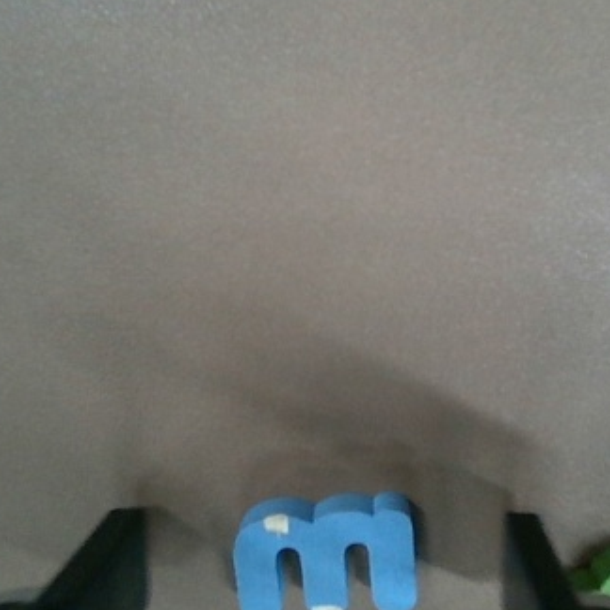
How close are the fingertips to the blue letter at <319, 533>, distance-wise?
roughly 0.9 in
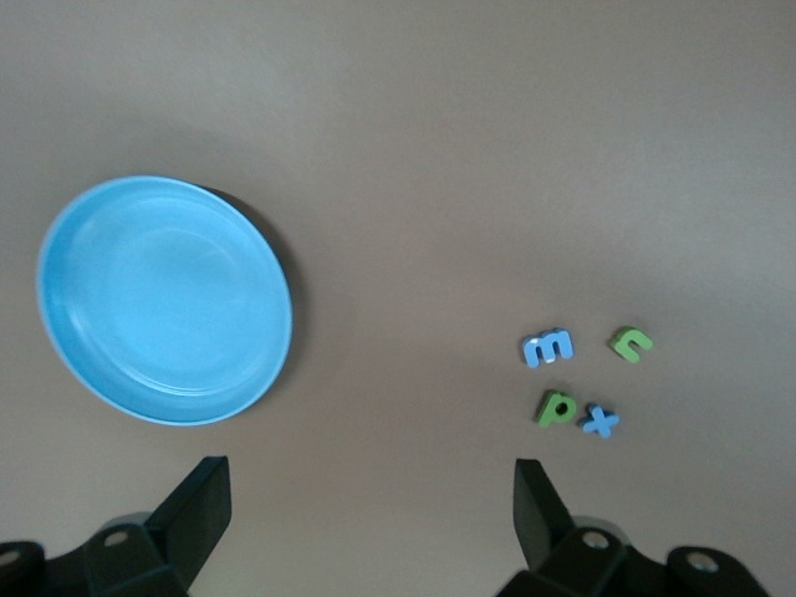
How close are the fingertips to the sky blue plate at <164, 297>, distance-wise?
roughly 11.6 in
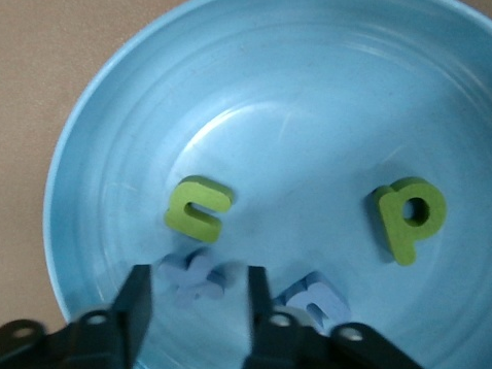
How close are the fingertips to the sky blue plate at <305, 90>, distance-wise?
roughly 3.8 in
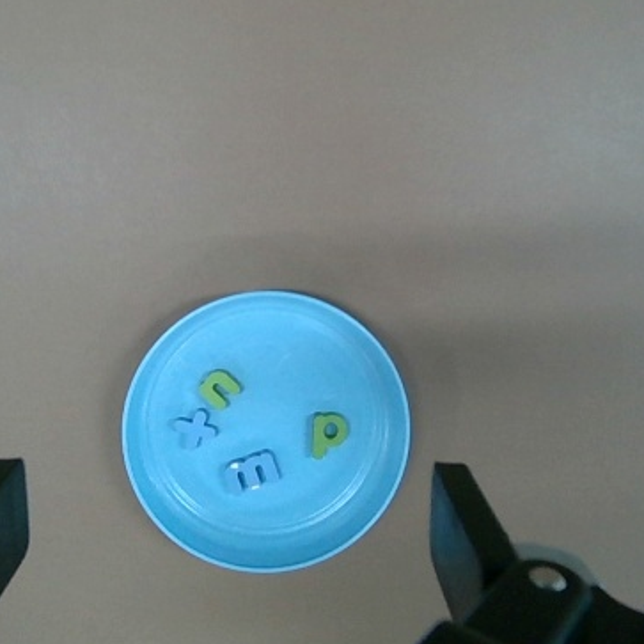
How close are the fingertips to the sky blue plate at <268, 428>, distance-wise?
roughly 13.4 in
